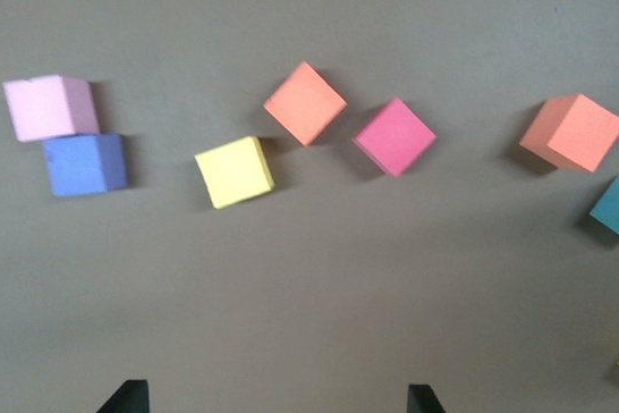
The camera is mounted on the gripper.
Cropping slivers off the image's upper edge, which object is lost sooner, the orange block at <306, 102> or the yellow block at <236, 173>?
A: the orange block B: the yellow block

A

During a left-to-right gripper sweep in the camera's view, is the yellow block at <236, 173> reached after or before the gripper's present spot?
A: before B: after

A

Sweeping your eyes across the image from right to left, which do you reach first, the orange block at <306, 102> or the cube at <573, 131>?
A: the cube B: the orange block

A

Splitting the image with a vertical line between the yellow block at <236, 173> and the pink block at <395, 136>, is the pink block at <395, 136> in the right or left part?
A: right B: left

A

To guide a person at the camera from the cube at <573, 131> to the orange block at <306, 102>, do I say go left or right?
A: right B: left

B

